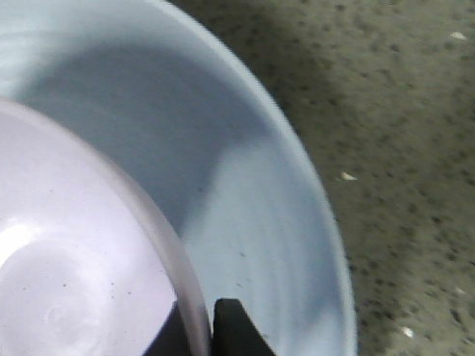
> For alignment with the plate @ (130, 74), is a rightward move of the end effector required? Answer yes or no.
No.
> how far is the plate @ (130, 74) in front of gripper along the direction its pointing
5.9 centimeters.
